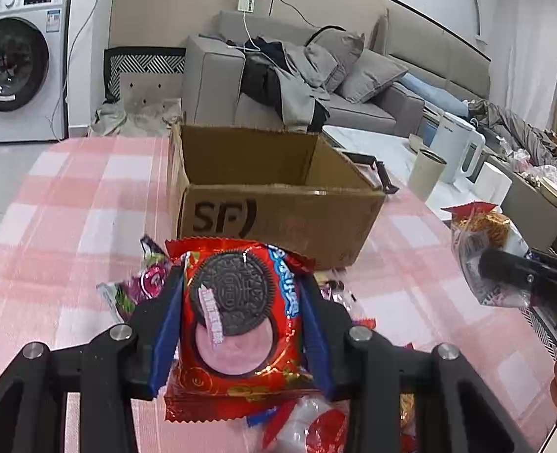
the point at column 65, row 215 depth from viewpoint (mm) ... 387
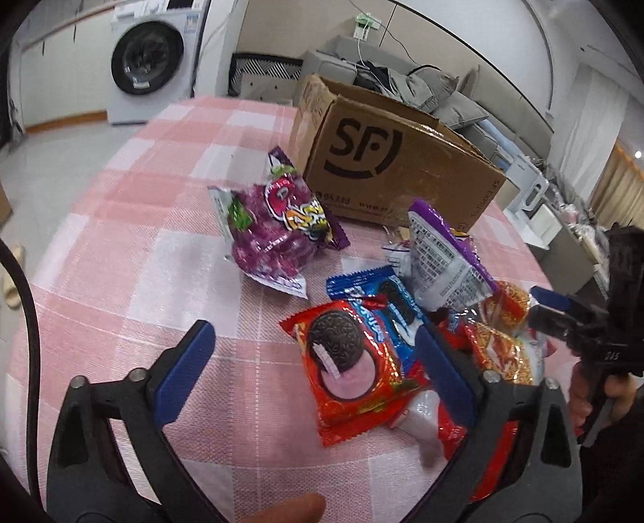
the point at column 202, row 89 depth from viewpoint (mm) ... 1453
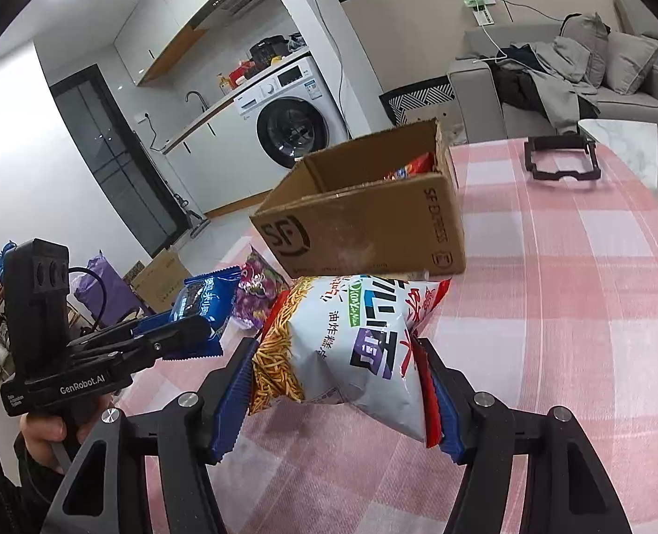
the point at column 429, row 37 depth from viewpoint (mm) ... 1406
